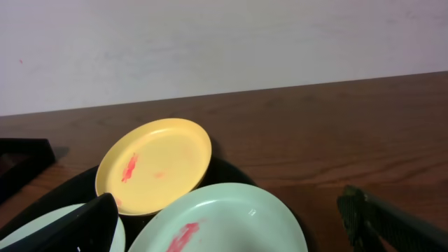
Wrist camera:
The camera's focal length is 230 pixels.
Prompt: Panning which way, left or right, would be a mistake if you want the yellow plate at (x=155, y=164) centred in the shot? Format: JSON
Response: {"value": "right"}

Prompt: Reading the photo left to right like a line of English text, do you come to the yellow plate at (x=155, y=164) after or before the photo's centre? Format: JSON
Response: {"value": "before"}

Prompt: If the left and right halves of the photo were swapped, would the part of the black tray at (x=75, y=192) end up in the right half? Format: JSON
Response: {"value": "yes"}

